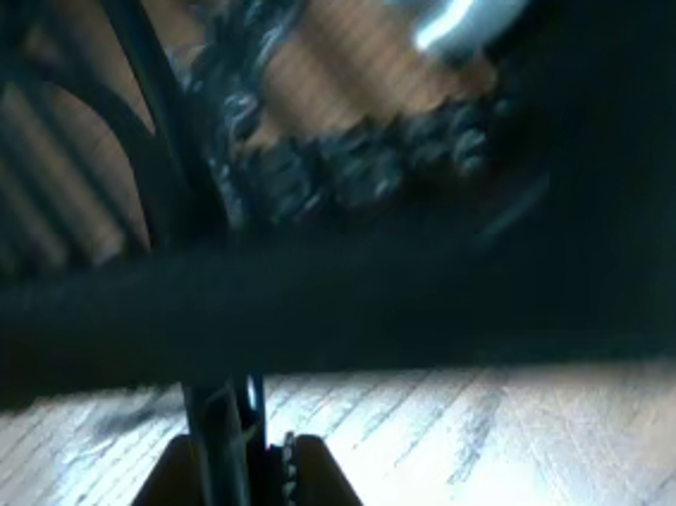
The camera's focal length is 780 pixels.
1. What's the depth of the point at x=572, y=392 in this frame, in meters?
Around 0.26 meters.
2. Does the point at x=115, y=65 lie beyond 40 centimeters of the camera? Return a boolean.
False
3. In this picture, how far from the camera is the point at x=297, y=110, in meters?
I'd estimate 0.22 meters.
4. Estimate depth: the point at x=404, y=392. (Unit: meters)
Somewhere near 0.24 meters.
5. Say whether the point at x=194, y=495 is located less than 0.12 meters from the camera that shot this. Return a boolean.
True
